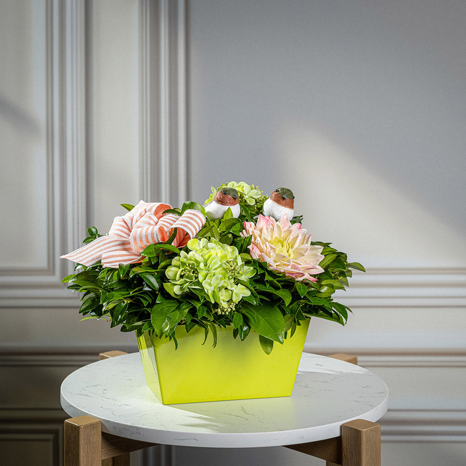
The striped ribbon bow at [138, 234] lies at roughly 85.7 centimeters from the camera.
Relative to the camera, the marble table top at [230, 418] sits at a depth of 85.8 centimeters.
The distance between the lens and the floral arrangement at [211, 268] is 82.1 centimeters.
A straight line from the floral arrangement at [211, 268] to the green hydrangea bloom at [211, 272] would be 0.5 centimeters long.
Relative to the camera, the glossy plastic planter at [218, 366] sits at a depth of 90.2 centimeters.
